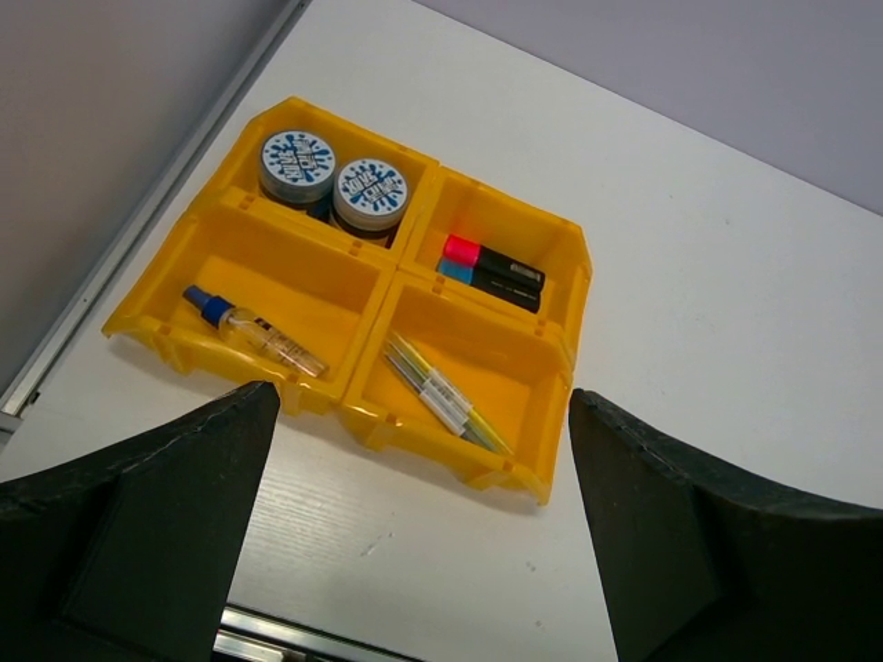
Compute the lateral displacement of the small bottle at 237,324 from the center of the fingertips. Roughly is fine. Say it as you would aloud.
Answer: Left: fifteen centimetres
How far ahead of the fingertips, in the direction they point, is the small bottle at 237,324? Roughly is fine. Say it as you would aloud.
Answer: Nineteen centimetres
